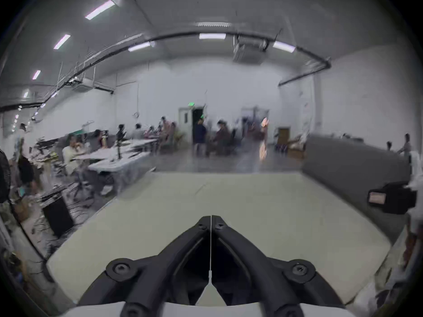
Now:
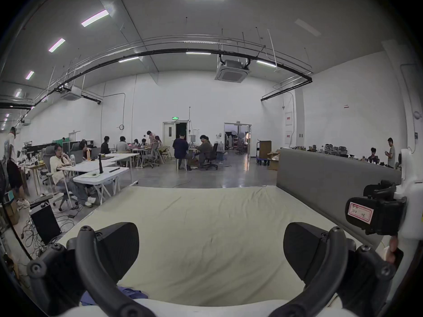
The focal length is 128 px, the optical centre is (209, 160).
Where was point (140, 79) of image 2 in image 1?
[153, 66]
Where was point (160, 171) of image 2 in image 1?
[177, 158]
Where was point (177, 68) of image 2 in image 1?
[190, 53]
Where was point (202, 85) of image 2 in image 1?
[217, 70]
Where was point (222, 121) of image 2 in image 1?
[239, 106]
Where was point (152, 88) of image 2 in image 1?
[165, 74]
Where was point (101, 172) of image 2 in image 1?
[119, 158]
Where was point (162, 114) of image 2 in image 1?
[177, 100]
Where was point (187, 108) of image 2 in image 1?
[203, 94]
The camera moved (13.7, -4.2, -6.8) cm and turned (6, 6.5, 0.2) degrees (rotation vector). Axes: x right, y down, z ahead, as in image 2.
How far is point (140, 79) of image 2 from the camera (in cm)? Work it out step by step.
Same point in image 1: (153, 66)
Lens distortion: too large to triangulate
Depth ≈ 605.4 cm
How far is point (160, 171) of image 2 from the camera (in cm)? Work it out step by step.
Same point in image 1: (177, 158)
Lens distortion: small
Without the rotation = (177, 158) rotated by (-6, -6.5, -0.2) degrees = (161, 172)
Shift in x = 161 − 160 = 1 px, too small to triangulate
Depth ≈ 414.3 cm
